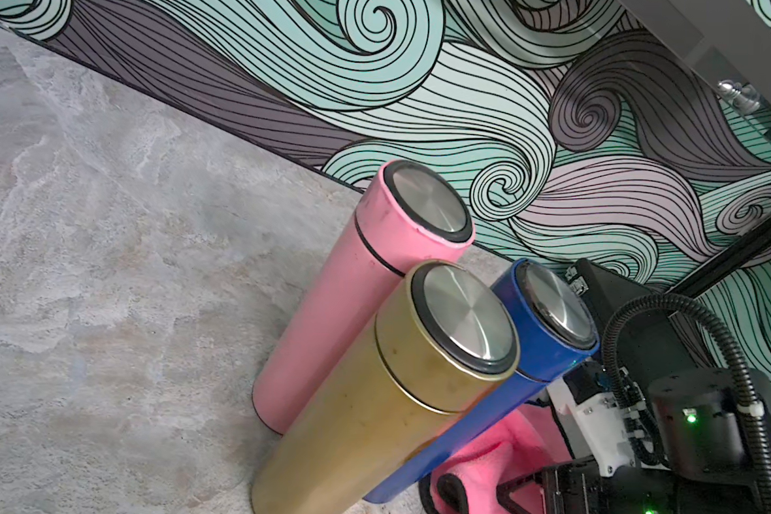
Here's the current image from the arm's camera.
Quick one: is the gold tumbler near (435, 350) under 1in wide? Nope.
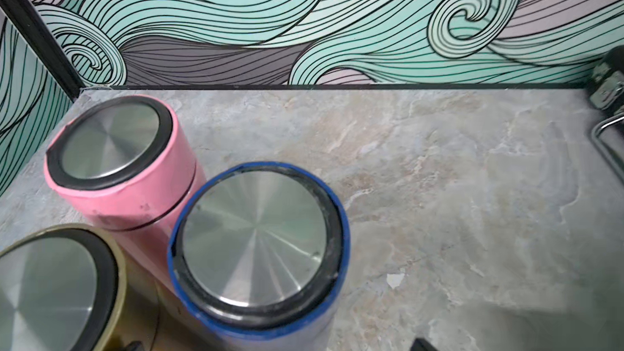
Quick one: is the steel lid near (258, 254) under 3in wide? Yep.
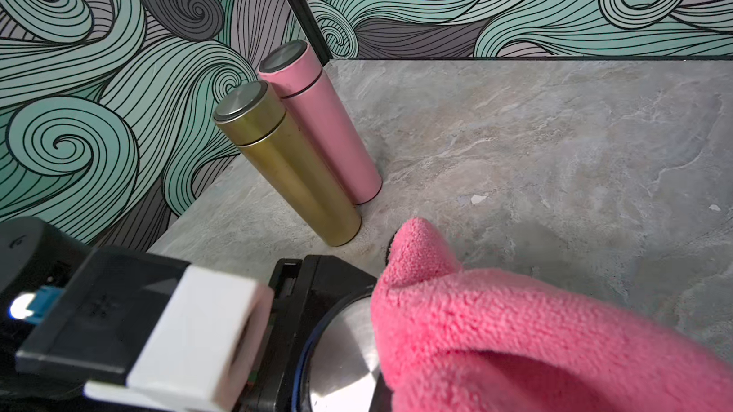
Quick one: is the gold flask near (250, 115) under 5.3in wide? Yep.
